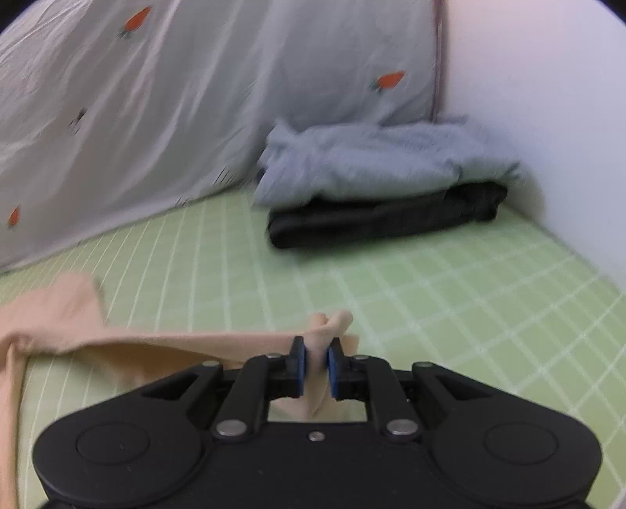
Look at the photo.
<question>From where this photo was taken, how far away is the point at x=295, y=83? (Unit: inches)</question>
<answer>16 inches</answer>
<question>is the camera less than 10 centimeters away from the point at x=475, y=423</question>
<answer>yes</answer>
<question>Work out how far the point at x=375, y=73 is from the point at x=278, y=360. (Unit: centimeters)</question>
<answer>50 centimeters</answer>
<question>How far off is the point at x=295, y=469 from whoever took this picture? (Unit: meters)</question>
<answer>0.05 meters</answer>
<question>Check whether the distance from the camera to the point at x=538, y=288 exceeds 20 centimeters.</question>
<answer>yes</answer>
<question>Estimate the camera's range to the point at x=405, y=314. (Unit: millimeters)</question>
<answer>242 millimeters</answer>
